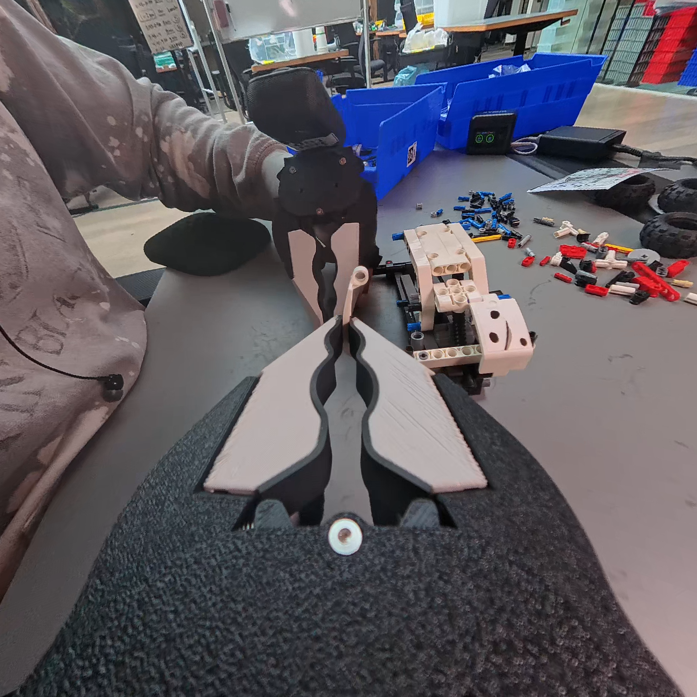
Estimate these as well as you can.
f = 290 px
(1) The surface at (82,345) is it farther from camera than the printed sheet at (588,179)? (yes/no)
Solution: no
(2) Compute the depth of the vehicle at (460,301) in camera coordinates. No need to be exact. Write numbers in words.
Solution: seventeen centimetres
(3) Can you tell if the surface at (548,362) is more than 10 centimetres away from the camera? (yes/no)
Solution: yes
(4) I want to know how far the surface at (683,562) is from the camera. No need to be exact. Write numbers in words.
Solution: fourteen centimetres
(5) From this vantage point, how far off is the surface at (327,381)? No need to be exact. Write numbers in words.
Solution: ten centimetres
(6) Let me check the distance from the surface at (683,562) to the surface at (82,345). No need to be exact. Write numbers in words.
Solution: forty-one centimetres
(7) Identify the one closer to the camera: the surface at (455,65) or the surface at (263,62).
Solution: the surface at (263,62)
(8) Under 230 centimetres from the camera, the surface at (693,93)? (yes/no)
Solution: no
